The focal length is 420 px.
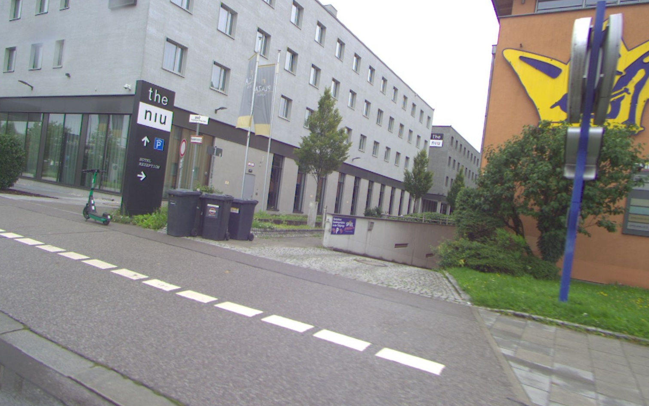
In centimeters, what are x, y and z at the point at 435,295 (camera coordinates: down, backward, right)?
(144, -691, 179)

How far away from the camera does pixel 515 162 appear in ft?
37.7

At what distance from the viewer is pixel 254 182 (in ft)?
89.5

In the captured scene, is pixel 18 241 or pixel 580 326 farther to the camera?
pixel 18 241

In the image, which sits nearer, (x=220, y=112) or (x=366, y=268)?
(x=366, y=268)

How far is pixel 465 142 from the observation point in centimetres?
7639

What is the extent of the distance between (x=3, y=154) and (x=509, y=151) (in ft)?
62.7

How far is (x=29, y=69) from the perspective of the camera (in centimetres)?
2453

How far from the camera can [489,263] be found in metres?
10.5

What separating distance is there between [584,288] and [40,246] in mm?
10903

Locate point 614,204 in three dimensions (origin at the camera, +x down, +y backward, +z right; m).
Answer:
(0.03, -12.61, 8.46)

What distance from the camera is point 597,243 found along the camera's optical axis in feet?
41.8

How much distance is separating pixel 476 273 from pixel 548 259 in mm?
4022

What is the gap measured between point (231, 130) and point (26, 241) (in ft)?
59.7

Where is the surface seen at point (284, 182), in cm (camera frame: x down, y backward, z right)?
(-142, -3006, -286)

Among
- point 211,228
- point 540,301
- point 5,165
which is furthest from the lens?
point 5,165

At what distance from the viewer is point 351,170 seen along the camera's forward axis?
3900 cm

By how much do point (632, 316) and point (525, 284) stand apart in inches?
94.6

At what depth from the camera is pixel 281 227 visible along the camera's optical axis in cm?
1470

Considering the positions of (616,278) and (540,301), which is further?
(616,278)

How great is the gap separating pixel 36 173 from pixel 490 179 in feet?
78.7

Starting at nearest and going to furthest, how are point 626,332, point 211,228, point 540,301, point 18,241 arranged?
point 626,332, point 540,301, point 18,241, point 211,228

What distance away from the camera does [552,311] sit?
6.15m
